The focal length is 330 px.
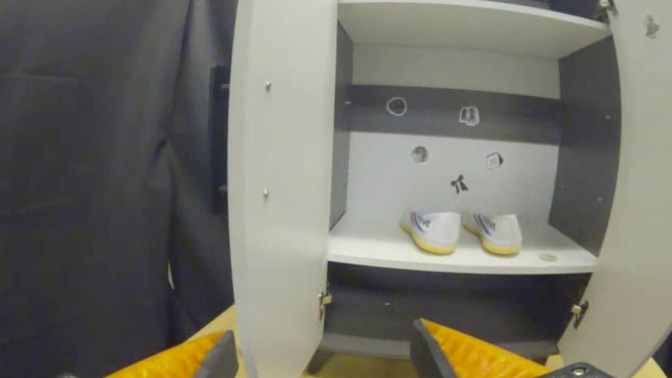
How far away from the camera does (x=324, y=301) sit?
21.41 inches

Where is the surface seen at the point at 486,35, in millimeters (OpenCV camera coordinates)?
(316, -350, 544)

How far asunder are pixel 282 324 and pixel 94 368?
3.143ft

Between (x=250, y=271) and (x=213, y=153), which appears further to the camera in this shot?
(x=213, y=153)

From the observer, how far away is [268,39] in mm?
244

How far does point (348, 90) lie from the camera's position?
2.357 feet

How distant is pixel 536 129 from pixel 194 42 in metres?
1.174

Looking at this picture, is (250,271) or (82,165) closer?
(250,271)

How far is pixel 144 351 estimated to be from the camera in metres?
0.919

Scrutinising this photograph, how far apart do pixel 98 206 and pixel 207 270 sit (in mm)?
491

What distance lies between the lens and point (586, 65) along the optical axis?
1.534 feet

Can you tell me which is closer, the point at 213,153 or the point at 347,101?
the point at 347,101

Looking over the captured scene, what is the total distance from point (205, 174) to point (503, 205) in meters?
0.924

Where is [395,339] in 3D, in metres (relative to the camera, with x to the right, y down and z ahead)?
(0.130, 0.371, 0.622)

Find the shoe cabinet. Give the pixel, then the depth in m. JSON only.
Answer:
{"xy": [463, 25], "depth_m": 0.508}

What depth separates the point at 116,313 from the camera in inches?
32.20

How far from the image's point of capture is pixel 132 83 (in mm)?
856

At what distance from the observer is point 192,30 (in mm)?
1011
